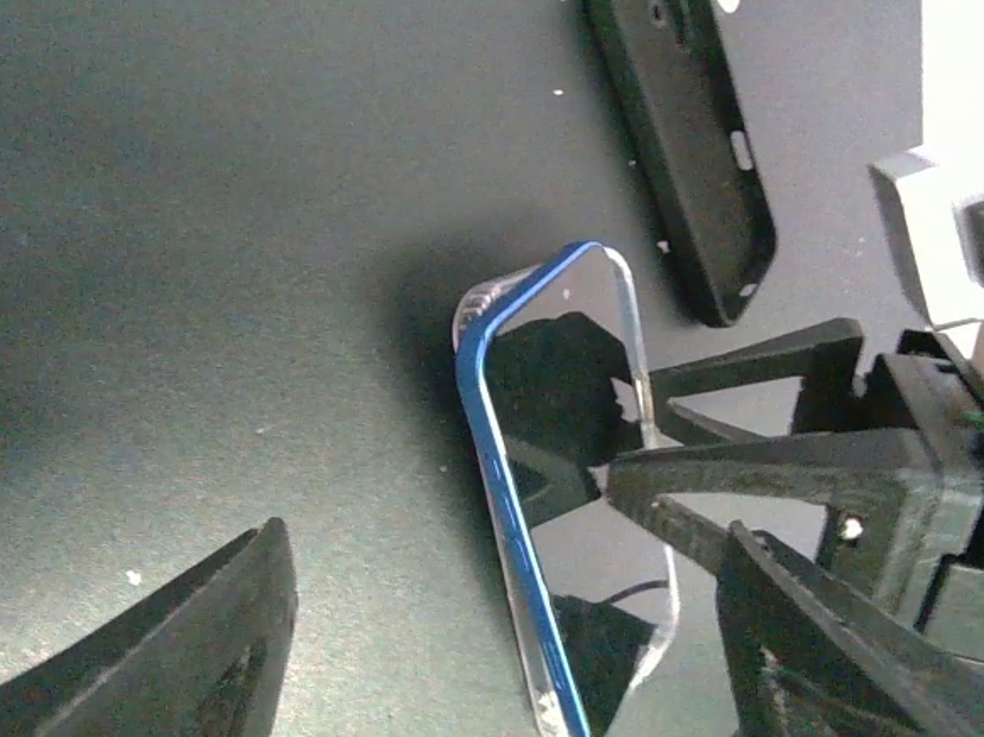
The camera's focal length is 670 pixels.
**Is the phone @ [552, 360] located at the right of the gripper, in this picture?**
Yes

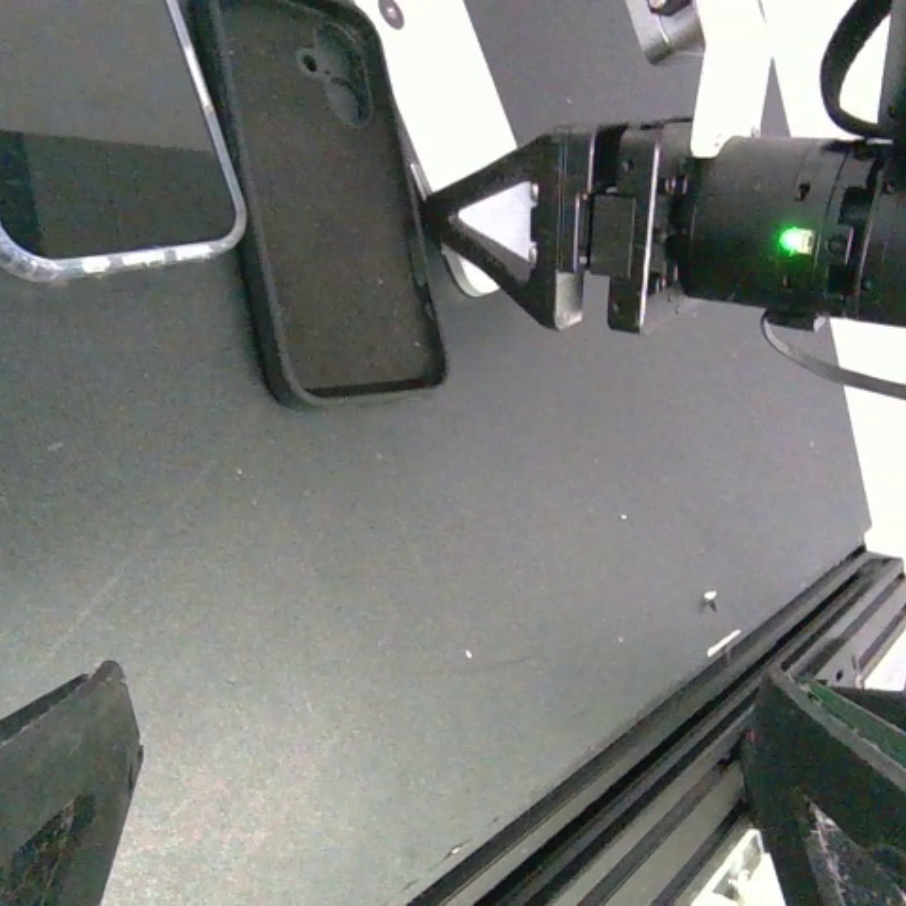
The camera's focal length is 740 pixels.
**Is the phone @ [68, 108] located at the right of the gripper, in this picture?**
No

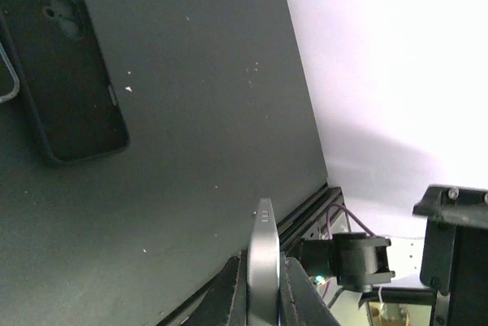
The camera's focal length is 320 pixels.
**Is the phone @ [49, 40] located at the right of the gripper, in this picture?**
No

